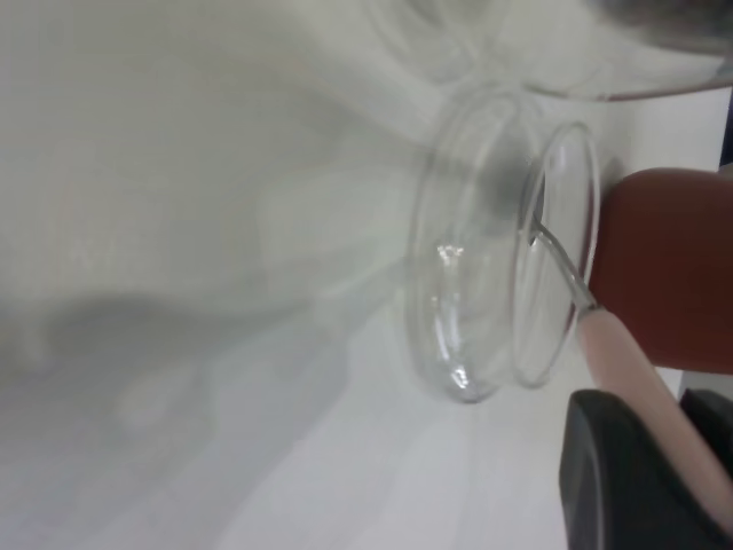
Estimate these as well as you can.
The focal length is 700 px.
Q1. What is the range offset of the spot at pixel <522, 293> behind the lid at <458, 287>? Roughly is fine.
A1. 2 inches

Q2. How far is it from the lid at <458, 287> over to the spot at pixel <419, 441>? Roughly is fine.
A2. 2 inches

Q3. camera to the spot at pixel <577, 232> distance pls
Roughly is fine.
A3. 12 inches

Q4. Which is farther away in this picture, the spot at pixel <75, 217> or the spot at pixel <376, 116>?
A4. the spot at pixel <376, 116>

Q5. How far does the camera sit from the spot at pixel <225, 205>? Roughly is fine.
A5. 5 inches

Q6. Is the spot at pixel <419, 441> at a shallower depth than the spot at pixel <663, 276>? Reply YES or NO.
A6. YES

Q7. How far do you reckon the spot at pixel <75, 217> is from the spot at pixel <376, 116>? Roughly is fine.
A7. 3 inches

